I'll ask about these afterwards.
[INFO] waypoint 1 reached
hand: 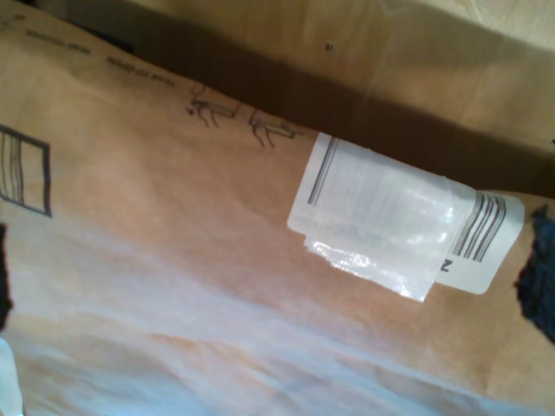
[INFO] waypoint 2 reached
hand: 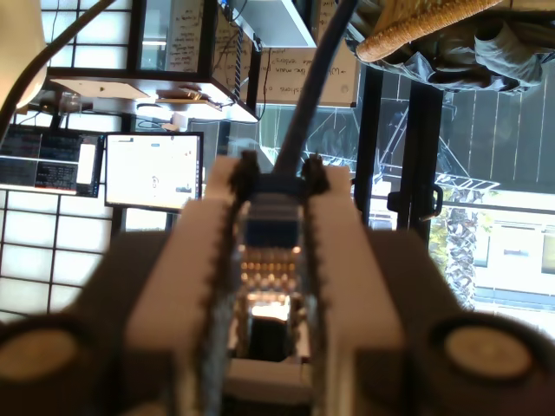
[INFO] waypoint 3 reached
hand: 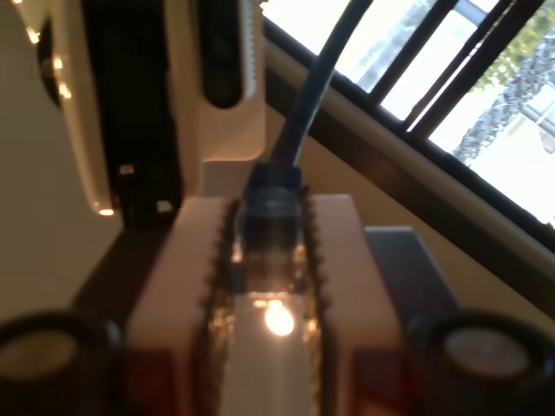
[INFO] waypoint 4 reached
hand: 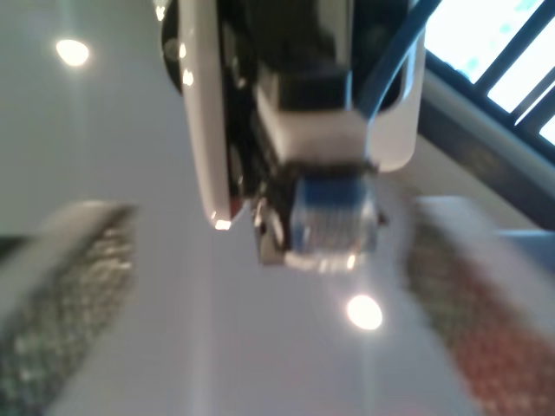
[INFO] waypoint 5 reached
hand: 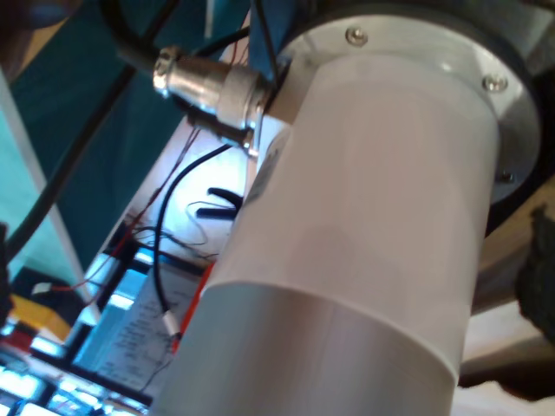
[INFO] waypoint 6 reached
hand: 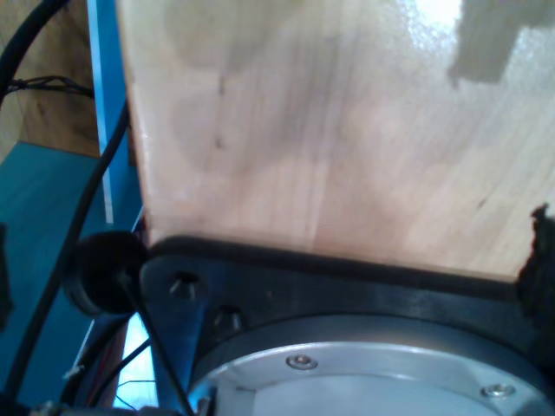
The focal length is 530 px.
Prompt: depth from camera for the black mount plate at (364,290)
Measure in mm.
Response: 131 millimetres

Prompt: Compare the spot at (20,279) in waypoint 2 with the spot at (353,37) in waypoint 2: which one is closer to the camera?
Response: the spot at (353,37) in waypoint 2

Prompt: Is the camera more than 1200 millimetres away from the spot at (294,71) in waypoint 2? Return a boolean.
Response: true

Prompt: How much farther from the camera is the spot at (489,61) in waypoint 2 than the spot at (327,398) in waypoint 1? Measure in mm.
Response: 1494 millimetres

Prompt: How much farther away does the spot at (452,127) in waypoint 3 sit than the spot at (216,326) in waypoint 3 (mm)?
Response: 3111 millimetres

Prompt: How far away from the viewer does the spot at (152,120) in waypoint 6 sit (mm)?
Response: 109 millimetres

